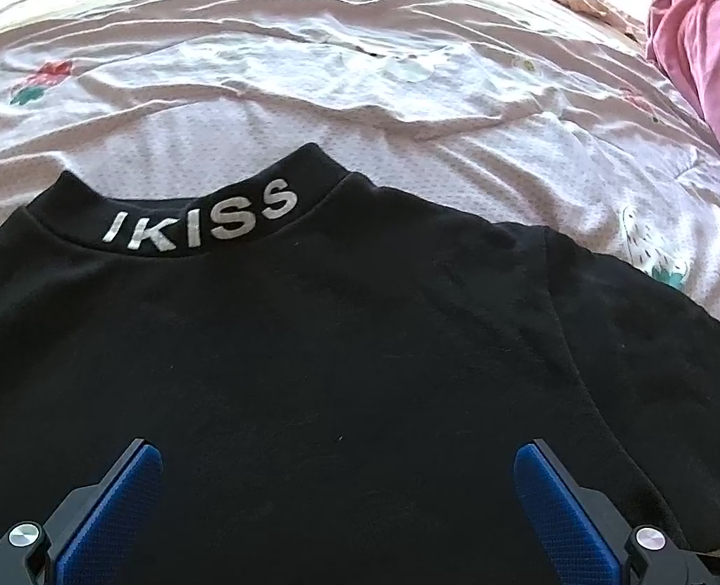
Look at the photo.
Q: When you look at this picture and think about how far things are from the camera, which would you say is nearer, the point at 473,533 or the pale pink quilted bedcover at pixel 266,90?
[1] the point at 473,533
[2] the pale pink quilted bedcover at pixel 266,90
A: [1] the point at 473,533
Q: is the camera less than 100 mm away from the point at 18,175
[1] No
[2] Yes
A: [1] No
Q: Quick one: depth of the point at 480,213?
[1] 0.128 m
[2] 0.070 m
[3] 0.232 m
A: [3] 0.232 m
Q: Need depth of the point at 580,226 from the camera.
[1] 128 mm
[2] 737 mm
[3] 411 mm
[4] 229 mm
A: [4] 229 mm
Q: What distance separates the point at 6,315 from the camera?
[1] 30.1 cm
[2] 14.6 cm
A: [2] 14.6 cm
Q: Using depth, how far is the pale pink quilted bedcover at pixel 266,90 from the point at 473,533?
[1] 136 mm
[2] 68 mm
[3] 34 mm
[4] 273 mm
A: [4] 273 mm
